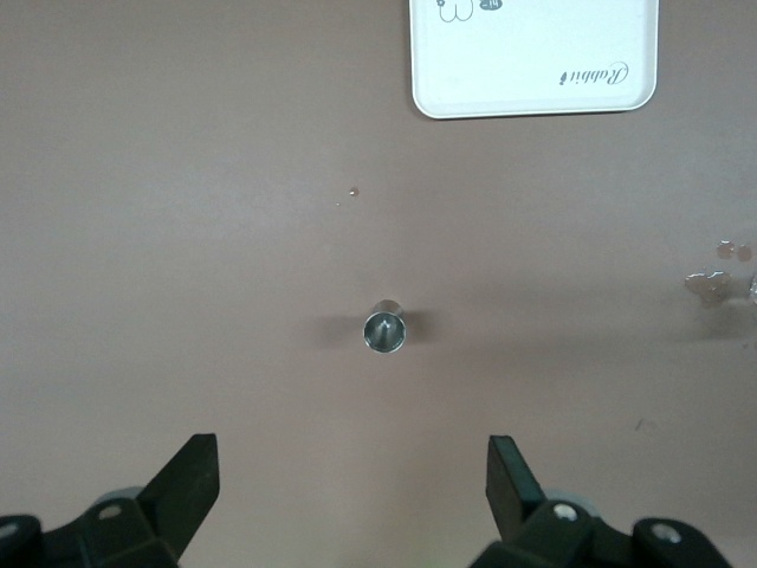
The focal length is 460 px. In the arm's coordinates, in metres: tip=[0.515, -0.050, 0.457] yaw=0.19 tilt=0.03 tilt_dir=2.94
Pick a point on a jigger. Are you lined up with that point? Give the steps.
Jigger: at (385, 327)
Where the gripper would land: (382, 320)
Offset right in the picture ≈ 0.003 m
Offset up in the picture ≈ -0.008 m
Picture right, in the arm's axes = (cos(yaw), sin(yaw)) = (cos(0.19), sin(0.19)) = (0.982, 0.189)
Picture up, in the arm's axes = (-sin(yaw), cos(yaw)) = (-0.189, 0.982)
Move = offset right · picture right + offset up · picture up = 0.003 · (0.982, 0.189) + (-0.008) · (-0.189, 0.982) = (0.004, -0.007) m
New position = tip + move = (0.515, -0.050) + (0.004, -0.007) = (0.519, -0.057) m
Distance to move = √(0.004² + (-0.007)²) = 0.008 m
Lined up (within 0.02 m)? 0.008 < 0.02, so yes
